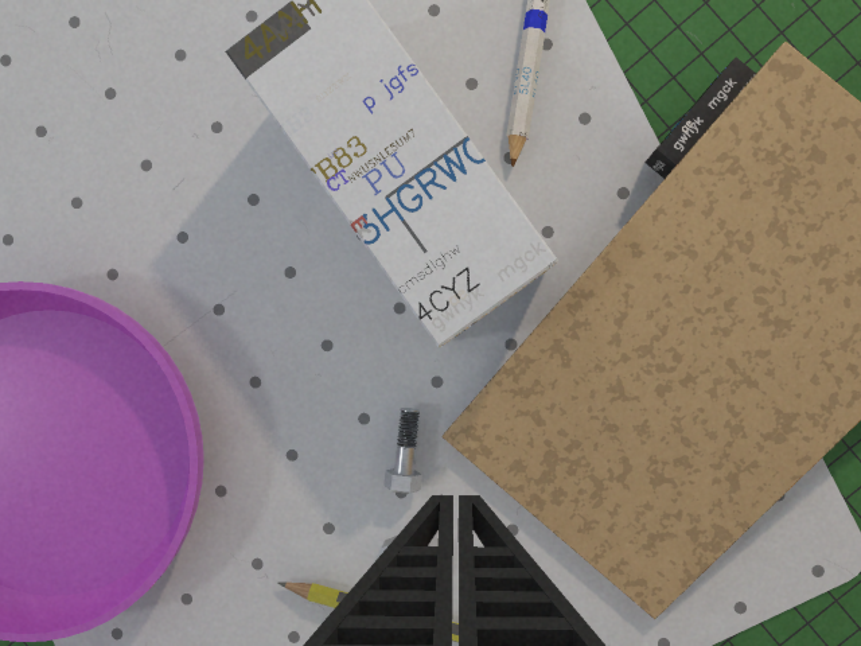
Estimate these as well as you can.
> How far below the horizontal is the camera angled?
85 degrees
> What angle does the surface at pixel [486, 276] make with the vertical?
90 degrees
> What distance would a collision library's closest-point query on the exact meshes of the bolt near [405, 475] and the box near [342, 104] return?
2.8 centimetres
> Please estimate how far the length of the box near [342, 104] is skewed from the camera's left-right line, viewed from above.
54 degrees
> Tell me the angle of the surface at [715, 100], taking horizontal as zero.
0 degrees
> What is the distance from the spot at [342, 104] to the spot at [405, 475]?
13.6 centimetres
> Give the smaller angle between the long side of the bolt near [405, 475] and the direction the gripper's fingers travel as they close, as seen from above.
85 degrees
